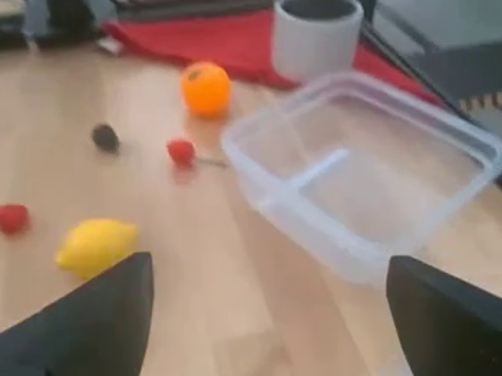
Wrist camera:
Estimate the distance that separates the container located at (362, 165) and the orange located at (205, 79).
7.0 inches
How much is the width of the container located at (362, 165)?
6.4 inches
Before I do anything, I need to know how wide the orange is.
1.9 inches
